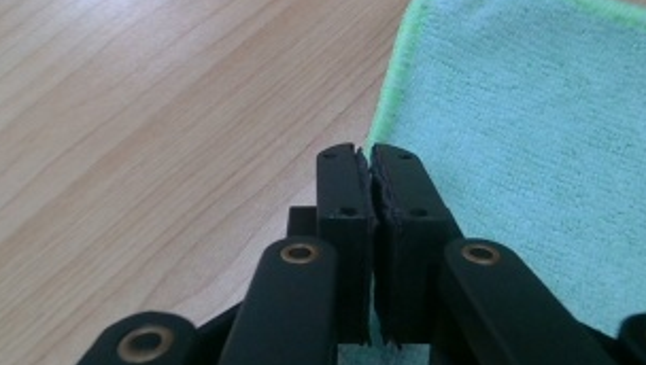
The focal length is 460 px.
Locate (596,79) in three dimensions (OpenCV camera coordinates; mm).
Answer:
(84, -32, 139)

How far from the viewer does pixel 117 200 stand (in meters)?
0.14

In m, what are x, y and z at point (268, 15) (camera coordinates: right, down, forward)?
(-0.019, -0.059, 0.165)

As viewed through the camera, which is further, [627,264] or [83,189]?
[83,189]

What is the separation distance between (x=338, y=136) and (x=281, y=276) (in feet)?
0.27

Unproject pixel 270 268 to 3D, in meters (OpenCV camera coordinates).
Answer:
(-0.008, 0.014, 0.073)

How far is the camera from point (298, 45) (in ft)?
0.52

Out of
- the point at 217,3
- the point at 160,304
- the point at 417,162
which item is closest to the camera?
the point at 417,162

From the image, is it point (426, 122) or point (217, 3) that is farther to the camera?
point (217, 3)

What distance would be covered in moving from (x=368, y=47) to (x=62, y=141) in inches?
4.13

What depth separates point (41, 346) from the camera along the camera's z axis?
0.407 feet

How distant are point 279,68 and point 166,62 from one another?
39 millimetres

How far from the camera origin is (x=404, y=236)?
3.16 inches

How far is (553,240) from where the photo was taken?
4.53 inches

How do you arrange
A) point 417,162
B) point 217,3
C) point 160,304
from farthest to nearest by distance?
point 217,3, point 160,304, point 417,162

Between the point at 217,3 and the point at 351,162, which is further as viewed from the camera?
the point at 217,3

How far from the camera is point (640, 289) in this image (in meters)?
0.11

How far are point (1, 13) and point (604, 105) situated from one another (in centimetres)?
20.8

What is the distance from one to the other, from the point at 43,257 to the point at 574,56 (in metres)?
0.17

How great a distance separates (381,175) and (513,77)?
69mm

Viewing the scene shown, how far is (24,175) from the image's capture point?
14.5cm

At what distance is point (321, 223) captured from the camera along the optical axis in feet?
0.27

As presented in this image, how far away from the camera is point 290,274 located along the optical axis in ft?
0.23
